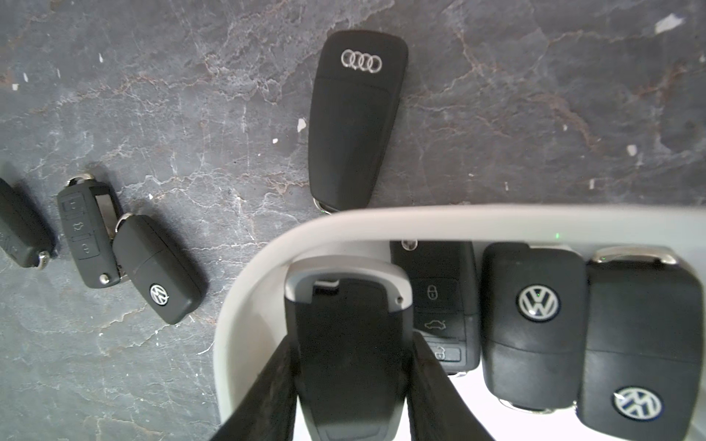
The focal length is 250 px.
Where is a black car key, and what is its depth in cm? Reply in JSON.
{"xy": [163, 274], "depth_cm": 14.1}
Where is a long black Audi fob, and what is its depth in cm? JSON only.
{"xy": [364, 57], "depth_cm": 9.1}
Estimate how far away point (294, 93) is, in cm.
11.9
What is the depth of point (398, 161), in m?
0.112
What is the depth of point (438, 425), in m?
0.064
